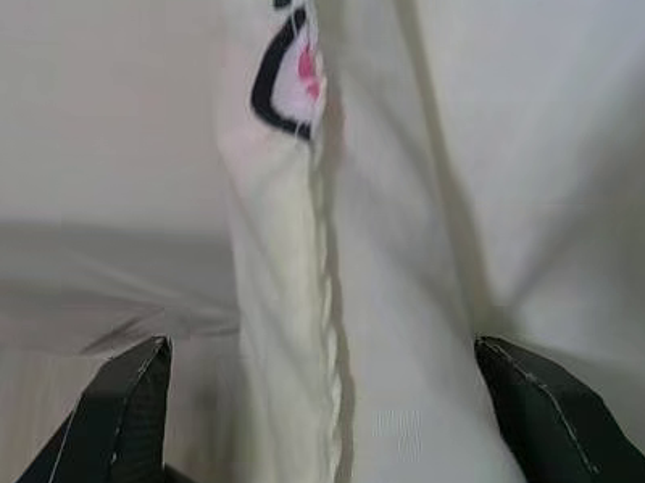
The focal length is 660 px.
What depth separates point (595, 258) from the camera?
0.347 feet

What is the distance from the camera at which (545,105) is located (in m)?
0.11

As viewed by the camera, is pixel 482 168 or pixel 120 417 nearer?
pixel 120 417

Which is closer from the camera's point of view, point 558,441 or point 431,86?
point 558,441

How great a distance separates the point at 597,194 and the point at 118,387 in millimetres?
78

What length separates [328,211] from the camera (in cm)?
8.8

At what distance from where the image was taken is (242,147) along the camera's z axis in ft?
0.32

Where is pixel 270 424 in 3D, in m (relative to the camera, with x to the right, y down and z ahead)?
(-0.007, 0.024, 0.085)

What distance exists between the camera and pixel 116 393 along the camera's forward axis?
0.08 meters

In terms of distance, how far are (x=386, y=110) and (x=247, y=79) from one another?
0.85 inches

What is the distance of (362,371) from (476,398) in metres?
0.01

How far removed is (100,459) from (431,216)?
0.182 ft

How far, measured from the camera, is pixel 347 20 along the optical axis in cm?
10.2

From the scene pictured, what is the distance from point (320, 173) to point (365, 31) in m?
0.03

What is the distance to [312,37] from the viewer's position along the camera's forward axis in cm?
9.7

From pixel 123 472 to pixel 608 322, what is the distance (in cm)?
7.5

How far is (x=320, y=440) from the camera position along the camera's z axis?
0.264 ft

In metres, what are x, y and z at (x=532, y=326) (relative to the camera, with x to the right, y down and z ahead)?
(0.033, 0.014, 0.107)

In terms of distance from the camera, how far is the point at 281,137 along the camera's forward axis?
93mm

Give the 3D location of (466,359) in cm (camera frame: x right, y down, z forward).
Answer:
(1.9, 1.6, 8.9)

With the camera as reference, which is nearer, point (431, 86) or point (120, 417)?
point (120, 417)
